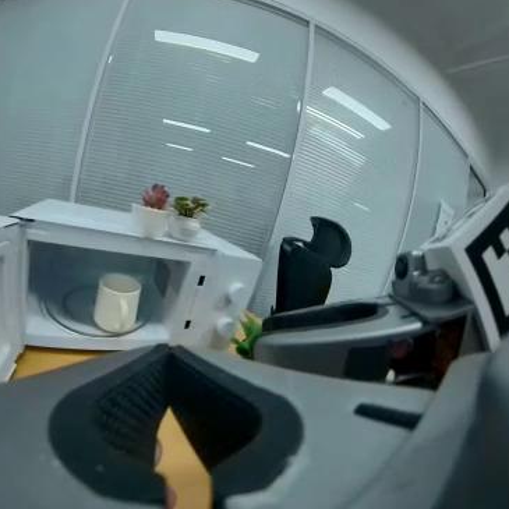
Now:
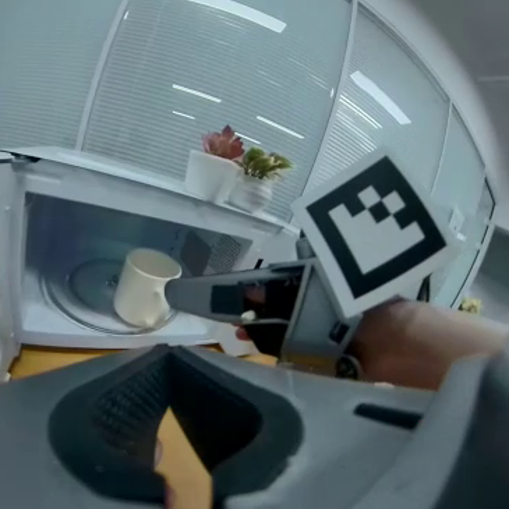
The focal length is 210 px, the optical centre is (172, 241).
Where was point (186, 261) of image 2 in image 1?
[156, 280]
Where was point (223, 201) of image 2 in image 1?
[161, 236]
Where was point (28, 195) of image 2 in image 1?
[29, 242]
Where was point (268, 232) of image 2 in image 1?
[204, 254]
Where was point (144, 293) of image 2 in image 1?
[111, 305]
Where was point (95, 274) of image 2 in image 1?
[84, 296]
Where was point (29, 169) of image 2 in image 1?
[29, 226]
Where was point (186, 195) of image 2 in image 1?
[131, 235]
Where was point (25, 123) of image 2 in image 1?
[26, 169]
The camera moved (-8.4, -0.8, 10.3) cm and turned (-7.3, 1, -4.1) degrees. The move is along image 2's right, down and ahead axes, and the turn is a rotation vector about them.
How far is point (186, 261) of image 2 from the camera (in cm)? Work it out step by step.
Match in image 1: (156, 280)
Lens distortion: small
Without the rotation = (156, 280) rotated by (7.3, -1, 4.1) degrees = (151, 252)
Parallax in x = 151 - 186 = -35 px
Pixels from centre = 151 - 172 = -21 px
Depth = (focal length * move right - pixels from centre * move ahead) / parallax = (210 * (-8.4) - (-21) * 10.3) / (-35) = (-1764 - (-216.3)) / (-35) = -1547.7 / (-35) = 44.2 cm
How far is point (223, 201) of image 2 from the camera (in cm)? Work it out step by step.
Match in image 1: (161, 236)
Lens distortion: small
Without the rotation = (161, 236) rotated by (7.3, -1, 4.1) degrees = (159, 208)
Parallax in x = 159 - 223 = -64 px
Pixels from centre = 159 - 172 = -13 px
Depth = (focal length * move right - pixels from centre * move ahead) / parallax = (210 * (-8.4) - (-13) * 10.3) / (-64) = (-1764 - (-133.9)) / (-64) = -1630.1 / (-64) = 25.5 cm
